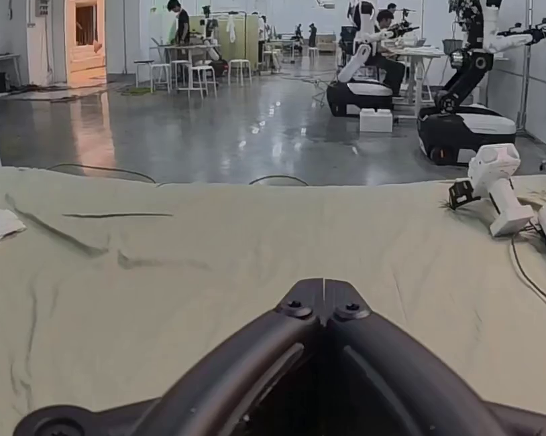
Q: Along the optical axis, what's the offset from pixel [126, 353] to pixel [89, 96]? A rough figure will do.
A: Around 16 feet, I think.
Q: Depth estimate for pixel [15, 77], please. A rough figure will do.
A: Approximately 19 feet.
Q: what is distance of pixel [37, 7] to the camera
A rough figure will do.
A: 19 feet or so.
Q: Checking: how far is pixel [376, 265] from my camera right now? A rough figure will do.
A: Maybe 2 feet.
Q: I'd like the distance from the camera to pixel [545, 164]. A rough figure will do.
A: Close to 7 feet.
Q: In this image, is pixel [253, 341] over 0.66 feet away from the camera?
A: No
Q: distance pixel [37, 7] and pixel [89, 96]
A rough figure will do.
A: 9 feet
